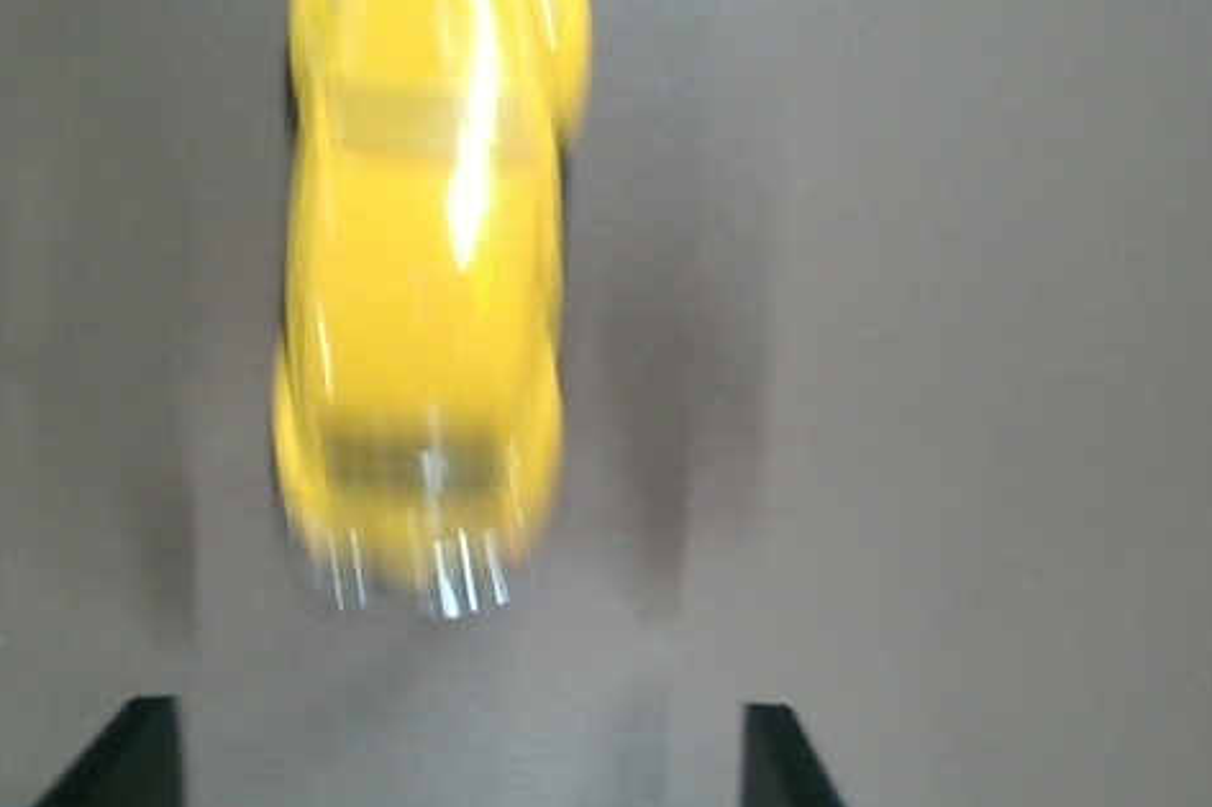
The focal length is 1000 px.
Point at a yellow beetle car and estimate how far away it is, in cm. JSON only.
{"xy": [434, 249], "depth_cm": 13.7}
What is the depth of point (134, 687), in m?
0.175
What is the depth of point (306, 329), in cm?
14.0
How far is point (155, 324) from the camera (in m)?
0.171
